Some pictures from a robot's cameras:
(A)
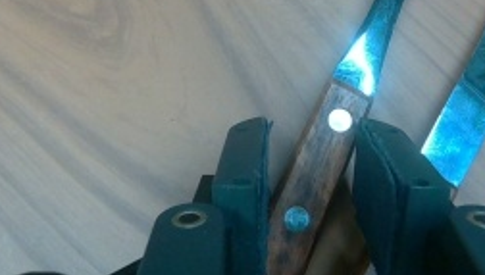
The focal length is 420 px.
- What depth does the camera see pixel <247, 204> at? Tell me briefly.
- Looks like 0.071 m.
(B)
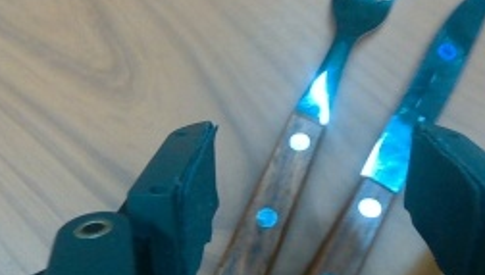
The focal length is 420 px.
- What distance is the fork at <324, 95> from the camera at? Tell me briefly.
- About 0.146 m.
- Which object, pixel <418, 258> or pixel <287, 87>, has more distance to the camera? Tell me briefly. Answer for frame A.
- Pixel <287, 87>, it's more distant.
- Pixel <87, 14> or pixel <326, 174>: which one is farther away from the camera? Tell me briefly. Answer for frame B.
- Pixel <87, 14> is further.
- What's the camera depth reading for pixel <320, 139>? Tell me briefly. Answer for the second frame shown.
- Roughly 0.141 m from the viewpoint.
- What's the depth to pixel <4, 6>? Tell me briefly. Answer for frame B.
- Roughly 0.167 m from the viewpoint.
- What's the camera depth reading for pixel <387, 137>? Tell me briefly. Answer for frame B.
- The depth is 0.140 m.
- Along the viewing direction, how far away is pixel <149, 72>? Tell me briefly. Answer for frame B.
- 0.156 m, roughly.
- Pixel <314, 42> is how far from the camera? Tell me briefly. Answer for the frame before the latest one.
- Pixel <314, 42> sits about 0.119 m away.
